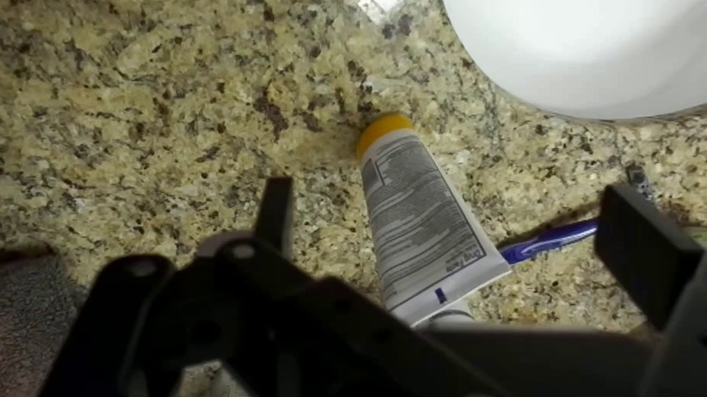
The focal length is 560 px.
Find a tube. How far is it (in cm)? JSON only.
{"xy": [420, 216], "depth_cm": 28.1}
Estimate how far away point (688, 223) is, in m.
0.45
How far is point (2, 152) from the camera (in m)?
0.36
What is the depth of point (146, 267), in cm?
10.7
